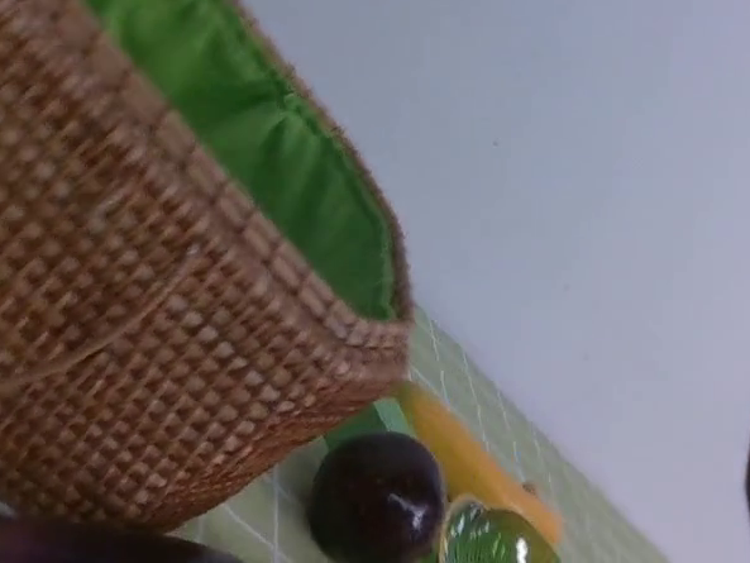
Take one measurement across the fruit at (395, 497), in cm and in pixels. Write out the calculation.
Physical span ~ 6.3 cm
Endpoints: (309, 497), (444, 497)
Apparent span = 444 - 309 = 135 px
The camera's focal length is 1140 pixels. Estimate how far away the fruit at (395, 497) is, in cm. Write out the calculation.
Depth = focal length * physical span / apparent span = 1140 * 6.3 / 135 = 53.2 cm
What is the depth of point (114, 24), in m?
0.470
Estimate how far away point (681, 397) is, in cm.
92.6
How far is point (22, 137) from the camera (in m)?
0.314
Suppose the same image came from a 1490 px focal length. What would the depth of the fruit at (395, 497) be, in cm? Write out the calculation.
Depth = focal length * physical span / apparent span = 1490 * 6.3 / 135 = 69.5 cm
